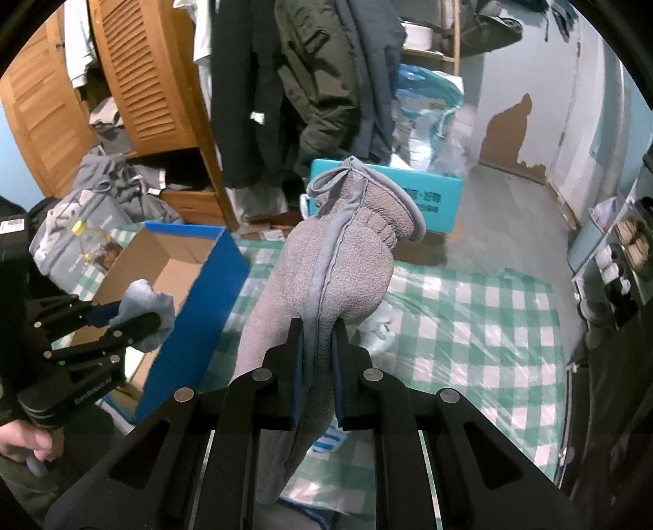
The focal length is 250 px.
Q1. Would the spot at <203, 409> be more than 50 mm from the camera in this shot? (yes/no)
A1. yes

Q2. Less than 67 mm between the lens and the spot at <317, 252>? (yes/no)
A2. no

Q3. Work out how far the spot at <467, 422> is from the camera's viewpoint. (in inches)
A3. 2.0 in

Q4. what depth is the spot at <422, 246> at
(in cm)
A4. 62.7 cm

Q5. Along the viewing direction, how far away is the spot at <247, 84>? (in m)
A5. 0.483 m

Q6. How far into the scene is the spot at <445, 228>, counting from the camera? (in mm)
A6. 528 mm

